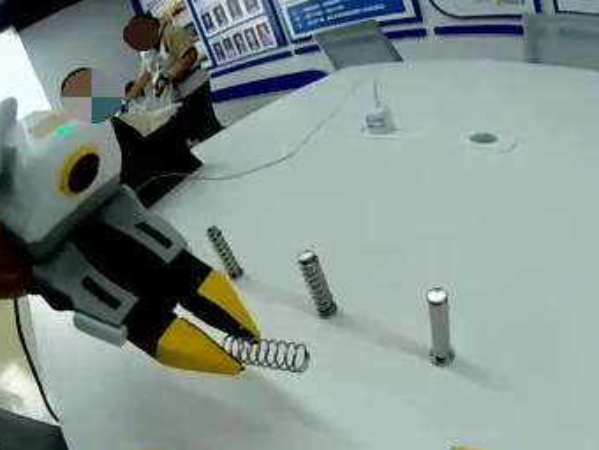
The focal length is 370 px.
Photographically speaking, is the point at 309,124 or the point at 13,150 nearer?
the point at 13,150

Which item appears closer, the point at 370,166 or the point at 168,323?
the point at 168,323

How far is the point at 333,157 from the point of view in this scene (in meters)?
0.548

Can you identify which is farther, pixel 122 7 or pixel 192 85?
pixel 122 7

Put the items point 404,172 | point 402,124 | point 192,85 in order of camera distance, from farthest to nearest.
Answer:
point 192,85 → point 402,124 → point 404,172

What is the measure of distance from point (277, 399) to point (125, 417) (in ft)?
0.453

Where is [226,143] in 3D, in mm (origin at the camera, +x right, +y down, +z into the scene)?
(-165, -187, 820)

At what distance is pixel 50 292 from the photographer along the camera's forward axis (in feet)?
0.543

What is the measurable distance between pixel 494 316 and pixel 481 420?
8.2 centimetres

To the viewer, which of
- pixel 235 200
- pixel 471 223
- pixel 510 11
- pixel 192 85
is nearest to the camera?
pixel 471 223

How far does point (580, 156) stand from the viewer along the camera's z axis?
0.361m

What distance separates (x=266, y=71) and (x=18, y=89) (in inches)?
116.79

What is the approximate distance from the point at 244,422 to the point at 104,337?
0.363 ft

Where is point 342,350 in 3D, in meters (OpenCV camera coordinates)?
(0.030, 0.088, 0.249)

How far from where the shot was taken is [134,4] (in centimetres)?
396.8

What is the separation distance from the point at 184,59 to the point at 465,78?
212.8 centimetres

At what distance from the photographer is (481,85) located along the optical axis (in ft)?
2.231

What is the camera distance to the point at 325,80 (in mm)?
1128

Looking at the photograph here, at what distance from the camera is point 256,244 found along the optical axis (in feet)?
1.342

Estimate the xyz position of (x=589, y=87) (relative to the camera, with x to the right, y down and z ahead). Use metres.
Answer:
(0.596, -0.321, 0.567)

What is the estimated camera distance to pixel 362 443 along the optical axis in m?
0.184

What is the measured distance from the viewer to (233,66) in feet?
11.401

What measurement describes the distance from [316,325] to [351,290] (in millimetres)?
44
